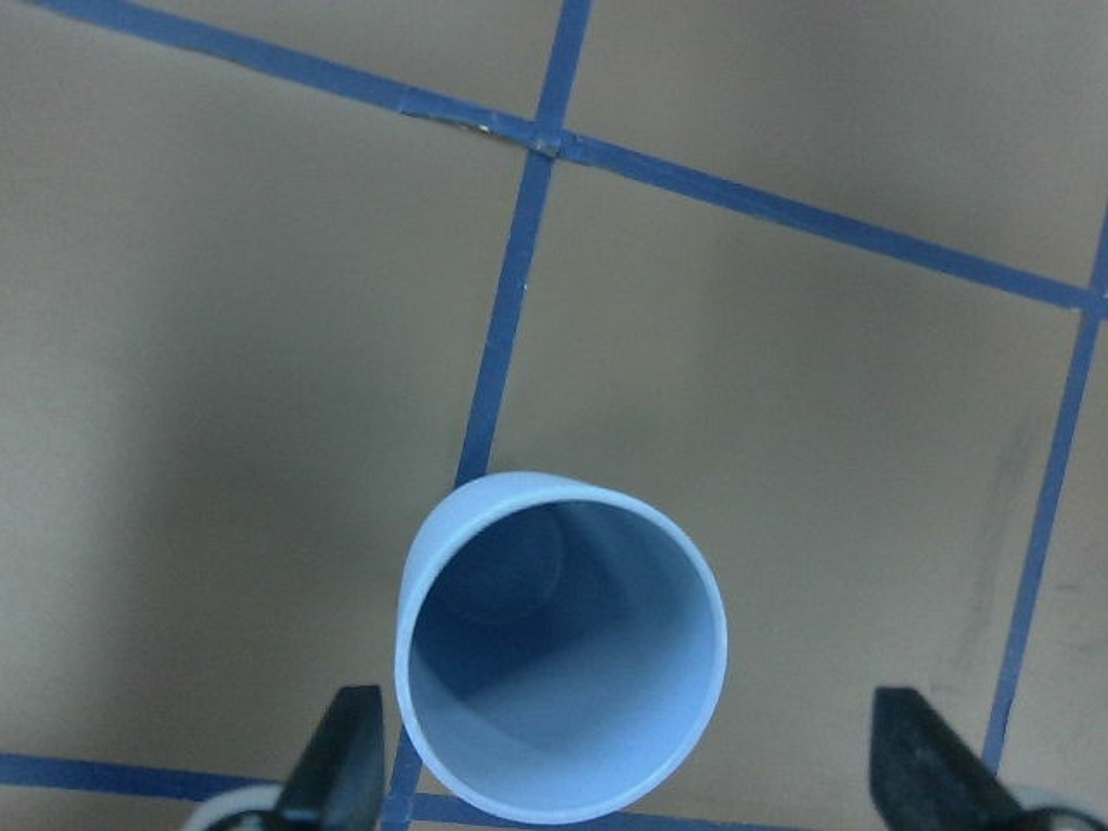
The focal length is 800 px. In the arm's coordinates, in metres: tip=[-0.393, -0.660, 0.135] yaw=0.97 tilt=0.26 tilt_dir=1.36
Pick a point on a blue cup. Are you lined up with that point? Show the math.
Blue cup: pixel (563, 627)
Where the gripper would land: (509, 577)
Error right in the picture ≈ 0.015 m
Error up in the picture ≈ -0.014 m
Picture right, in the arm's axes = (cos(yaw), sin(yaw)) = (cos(0.97), sin(0.97)) = (0.565, 0.825)
Picture up, in the arm's axes = (-sin(yaw), cos(yaw)) = (-0.825, 0.565)
Move = error right × picture right + error up × picture up = 0.015 × (0.565, 0.825) + (-0.014) × (-0.825, 0.565) = (0.020, 0.004) m
Goal = tip + move = (-0.393, -0.660) + (0.020, 0.004) = (-0.373, -0.656) m
Distance to move = √(0.020² + 0.004²) = 0.02040 m
Lined up (within 0.02 m)? 0.02040 ≥ 0.02, so no
